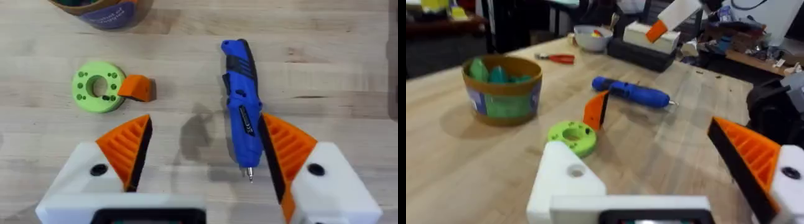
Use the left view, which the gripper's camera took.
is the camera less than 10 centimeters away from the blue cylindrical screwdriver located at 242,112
No

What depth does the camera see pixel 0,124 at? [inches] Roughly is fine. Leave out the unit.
16

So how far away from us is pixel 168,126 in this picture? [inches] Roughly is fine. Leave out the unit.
15

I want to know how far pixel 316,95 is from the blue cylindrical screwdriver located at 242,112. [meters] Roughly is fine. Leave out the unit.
0.14

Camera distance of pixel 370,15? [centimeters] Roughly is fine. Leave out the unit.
39

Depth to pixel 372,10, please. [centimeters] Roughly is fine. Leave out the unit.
39

